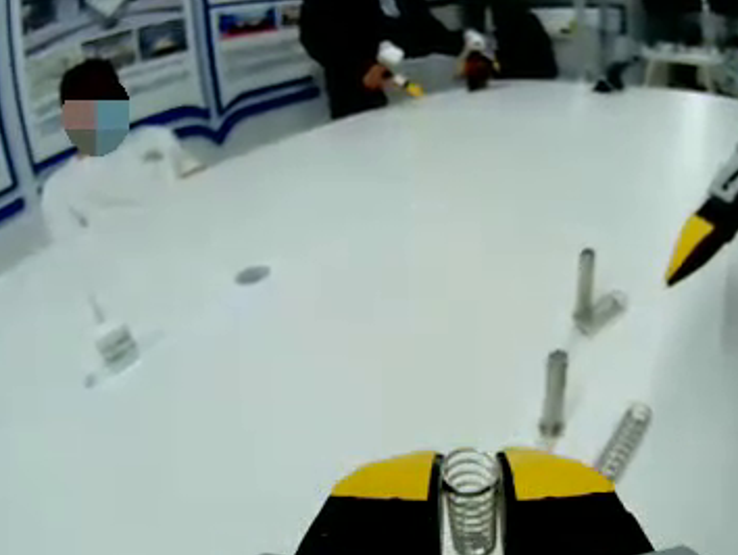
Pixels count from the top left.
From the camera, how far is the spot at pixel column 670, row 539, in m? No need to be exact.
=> 0.15 m
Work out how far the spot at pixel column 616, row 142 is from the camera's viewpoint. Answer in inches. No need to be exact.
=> 28 in
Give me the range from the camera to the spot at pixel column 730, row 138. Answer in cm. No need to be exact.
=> 66 cm
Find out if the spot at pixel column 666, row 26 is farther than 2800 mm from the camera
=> yes
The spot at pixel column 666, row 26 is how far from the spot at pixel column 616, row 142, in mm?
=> 5159 mm
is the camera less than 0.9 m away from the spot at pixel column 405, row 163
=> yes
